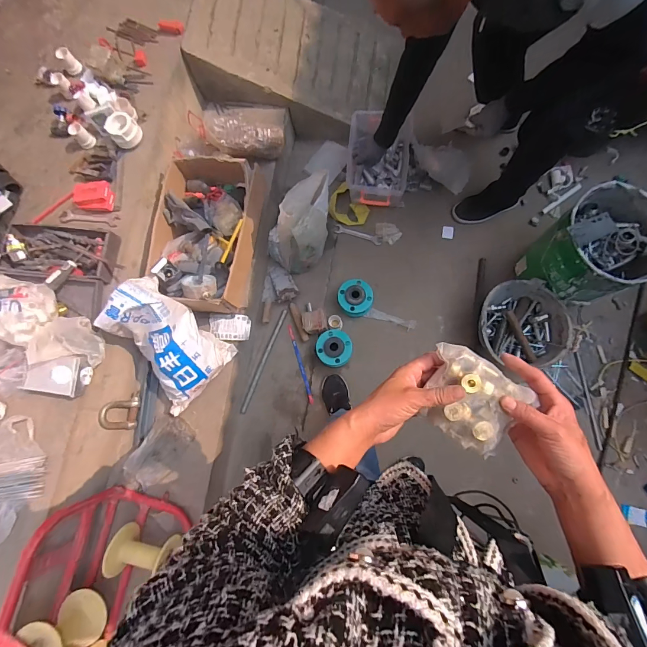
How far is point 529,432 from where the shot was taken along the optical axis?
0.387 meters

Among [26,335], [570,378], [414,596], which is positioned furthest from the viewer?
[570,378]

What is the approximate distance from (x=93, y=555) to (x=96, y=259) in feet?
2.954

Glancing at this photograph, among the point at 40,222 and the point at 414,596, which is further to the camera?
the point at 40,222

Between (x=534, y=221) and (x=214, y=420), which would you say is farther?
(x=534, y=221)

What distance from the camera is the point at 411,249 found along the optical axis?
55.79 inches

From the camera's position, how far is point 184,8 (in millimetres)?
1312

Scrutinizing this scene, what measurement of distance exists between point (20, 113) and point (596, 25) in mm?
1691

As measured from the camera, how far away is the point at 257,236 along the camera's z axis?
1252 millimetres

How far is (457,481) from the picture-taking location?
1.218m

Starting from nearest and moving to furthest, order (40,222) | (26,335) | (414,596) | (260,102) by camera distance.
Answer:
(414,596) → (26,335) → (40,222) → (260,102)

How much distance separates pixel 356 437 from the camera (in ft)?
1.237

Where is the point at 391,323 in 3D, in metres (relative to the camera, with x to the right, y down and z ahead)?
(0.264, -0.001, 1.352)

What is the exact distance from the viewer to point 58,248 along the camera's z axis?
1.036m

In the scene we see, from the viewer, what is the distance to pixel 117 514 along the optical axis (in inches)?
44.94

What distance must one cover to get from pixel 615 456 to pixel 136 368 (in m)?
1.665

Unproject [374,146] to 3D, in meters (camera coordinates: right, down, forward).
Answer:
(0.197, -0.680, 1.348)

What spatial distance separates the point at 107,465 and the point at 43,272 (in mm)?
640

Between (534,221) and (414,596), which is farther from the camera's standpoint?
(534,221)

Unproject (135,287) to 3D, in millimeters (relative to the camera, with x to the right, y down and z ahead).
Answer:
(-500, -95, 931)

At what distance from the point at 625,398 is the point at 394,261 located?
962 millimetres

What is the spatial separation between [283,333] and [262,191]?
0.520m

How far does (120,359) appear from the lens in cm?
111.7
